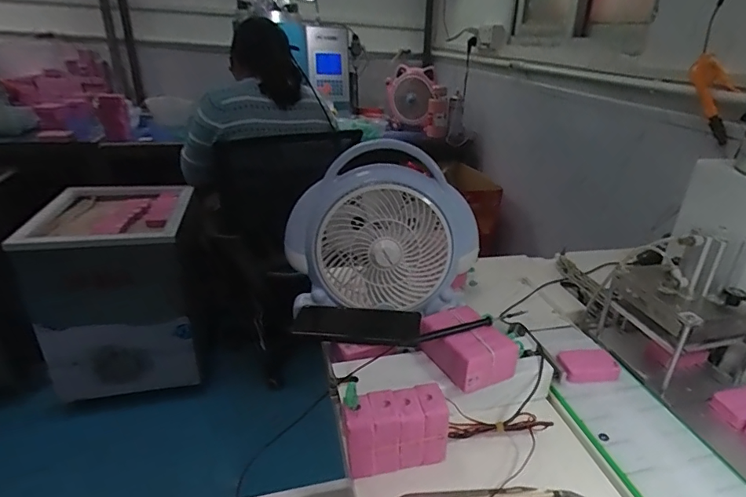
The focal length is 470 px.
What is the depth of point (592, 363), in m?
0.602
